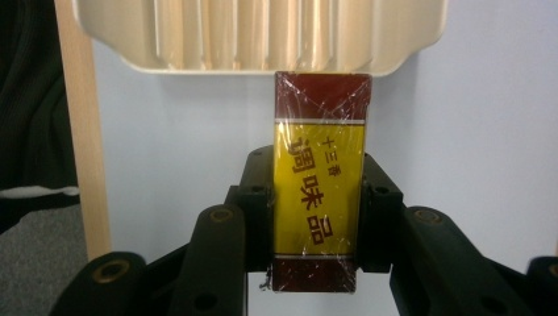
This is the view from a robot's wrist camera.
camera to pixel column 196, row 163 distance pls
Use centimeters.
28.2
I need to know which of pixel column 84, row 157 and the box at column 320, row 181 is farther from the camera.
pixel column 84, row 157
In terms of distance from the camera, does pixel column 109, row 13 exceed pixel column 29, row 30?
nope
